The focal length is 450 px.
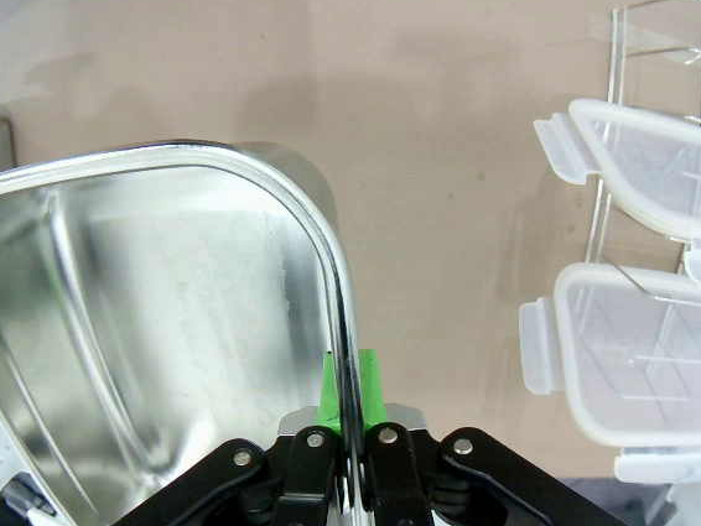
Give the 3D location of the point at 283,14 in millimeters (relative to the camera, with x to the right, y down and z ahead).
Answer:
(-50, -187, 301)

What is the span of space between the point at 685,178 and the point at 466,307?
21.7 centimetres

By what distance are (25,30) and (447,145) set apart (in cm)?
42.7

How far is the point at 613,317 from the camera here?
0.341 meters

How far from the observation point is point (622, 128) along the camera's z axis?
28.6 cm

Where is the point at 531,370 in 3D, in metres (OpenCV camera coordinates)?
(0.107, 0.063, 0.247)

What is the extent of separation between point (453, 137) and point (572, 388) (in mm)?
191

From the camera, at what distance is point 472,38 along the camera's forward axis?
0.288 m

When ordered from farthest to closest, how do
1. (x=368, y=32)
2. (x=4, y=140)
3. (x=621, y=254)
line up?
(x=4, y=140)
(x=621, y=254)
(x=368, y=32)

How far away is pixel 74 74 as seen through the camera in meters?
0.338

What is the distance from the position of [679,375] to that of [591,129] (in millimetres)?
288

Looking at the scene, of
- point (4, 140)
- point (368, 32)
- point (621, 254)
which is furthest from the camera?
point (4, 140)

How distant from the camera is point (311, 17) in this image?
0.299 metres

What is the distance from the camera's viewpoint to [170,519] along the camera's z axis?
0.257 ft

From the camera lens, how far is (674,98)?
10.66 inches

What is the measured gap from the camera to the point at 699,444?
0.649 feet

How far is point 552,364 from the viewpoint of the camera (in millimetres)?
246

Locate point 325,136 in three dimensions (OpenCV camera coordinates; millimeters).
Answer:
(-19, -95, 330)

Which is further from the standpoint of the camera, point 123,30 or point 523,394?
point 523,394

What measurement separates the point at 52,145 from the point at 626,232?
0.523 meters

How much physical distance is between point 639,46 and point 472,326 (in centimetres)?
26.7

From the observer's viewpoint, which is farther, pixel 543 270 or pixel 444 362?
pixel 444 362
